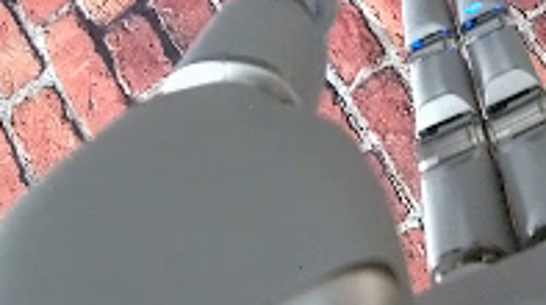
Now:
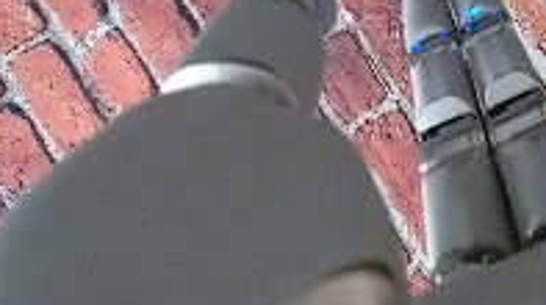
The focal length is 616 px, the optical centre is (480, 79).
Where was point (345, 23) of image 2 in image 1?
[371, 144]
